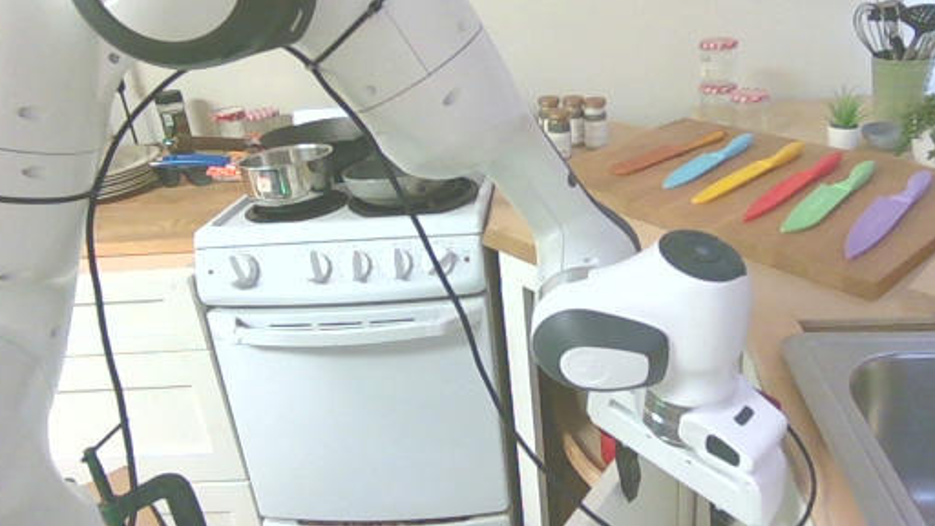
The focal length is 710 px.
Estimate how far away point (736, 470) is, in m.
0.597
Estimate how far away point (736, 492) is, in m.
0.622
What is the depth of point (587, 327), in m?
0.549
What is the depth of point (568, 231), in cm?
64.3
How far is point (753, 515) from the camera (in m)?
0.618
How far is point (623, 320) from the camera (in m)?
0.550
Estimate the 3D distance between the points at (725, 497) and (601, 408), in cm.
14.1
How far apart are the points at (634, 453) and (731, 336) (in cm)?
22.2
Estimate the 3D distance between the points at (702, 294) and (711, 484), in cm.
21.3
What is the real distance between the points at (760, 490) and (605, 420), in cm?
17.2
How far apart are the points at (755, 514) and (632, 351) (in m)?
0.203
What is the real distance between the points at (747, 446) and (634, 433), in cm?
13.5
